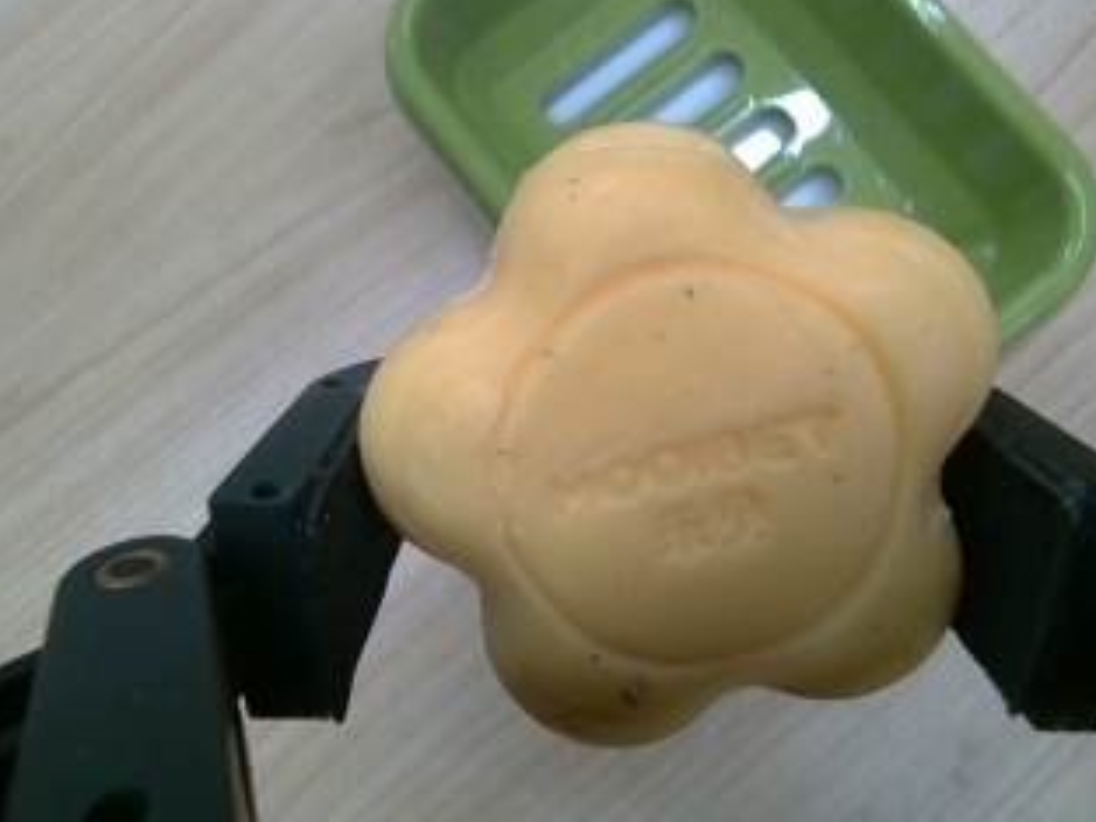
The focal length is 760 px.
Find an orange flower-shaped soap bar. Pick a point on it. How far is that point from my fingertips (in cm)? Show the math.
Where the fingertips would meet: at (635, 416), depth ~ 11.2 cm
Orange flower-shaped soap bar: at (667, 421), depth ~ 6.4 cm
Ahead = object depth - fingertip depth = 6.4 - 11.2 = -4.8 cm
Right of the fingertips ~ -0.2 cm
Down from the fingertips ~ 0.0 cm
Straight-line distance = sqrt(ahead**2 + right**2 + down**2) = sqrt((-4.8)**2 + (-0.2)**2 + 0.0**2) = 4.8 cm
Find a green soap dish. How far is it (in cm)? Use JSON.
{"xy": [831, 75], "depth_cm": 15.6}
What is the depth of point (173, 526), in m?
0.18
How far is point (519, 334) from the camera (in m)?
0.07
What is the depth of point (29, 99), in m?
0.19
